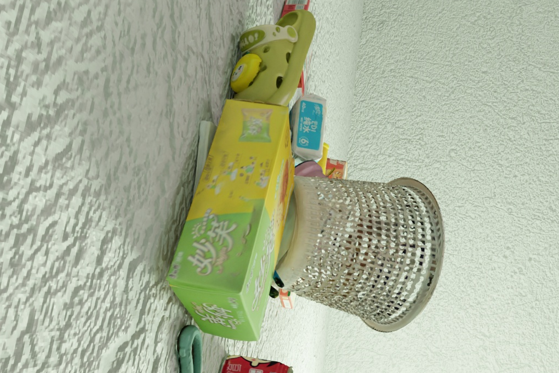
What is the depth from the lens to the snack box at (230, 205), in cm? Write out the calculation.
Opposite edges: (260, 103), (207, 333)
Physical size across the view ≈ 24.9 cm
Size in the image = √((260 − 207)² + (333 − 103)²) = 236 px
Focal length ≈ 500 px
Depth = focal length × physical size / size in the image = 500 × 24.9 / 236 = 52.8 cm
